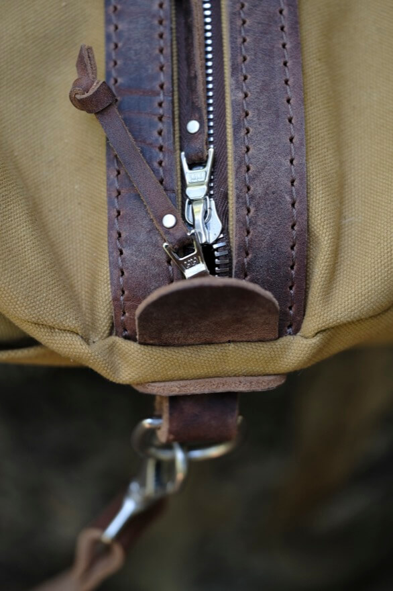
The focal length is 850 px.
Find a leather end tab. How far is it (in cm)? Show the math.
Pixel: (207, 313)
Endpoints: (136, 317), (278, 310)
Size in pixels = sqrt((278 - 136)^2 + (317 - 310)^2) = 142 px
Physical size ≈ 4.4 cm
Distance = focal length * physical size / size in pixels = 850 * 4.4 / 142 = 26.3 cm
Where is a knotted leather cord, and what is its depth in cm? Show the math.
Pixel: (124, 146)
Endpoints: (78, 57), (180, 246)
Size in pixels = sqrt((180 - 78)^2 + (246 - 57)^2) = 215 px
Physical size ≈ 6.8 cm
Distance = focal length * physical size / size in pixels = 850 * 6.8 / 215 = 26.9 cm
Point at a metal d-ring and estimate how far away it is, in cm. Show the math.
Pixel: (171, 450)
Endpoints: (131, 438), (231, 450)
Size in pixels = sqrt((231 - 131)^2 + (450 - 438)^2) = 101 px
Physical size ≈ 4.0 cm
Distance = focal length * physical size / size in pixels = 850 * 4.0 / 101 = 33.7 cm
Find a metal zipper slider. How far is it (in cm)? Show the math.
Pixel: (200, 201)
Endpoints: (183, 152), (206, 243)
Size in pixels = sqrt((206 - 183)^2 + (243 - 152)^2) = 94 px
Physical size ≈ 3.1 cm
Distance = focal length * physical size / size in pixels = 850 * 3.1 / 94 = 28.0 cm
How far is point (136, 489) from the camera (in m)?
0.350
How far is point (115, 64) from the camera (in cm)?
28.5
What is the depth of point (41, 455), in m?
0.405
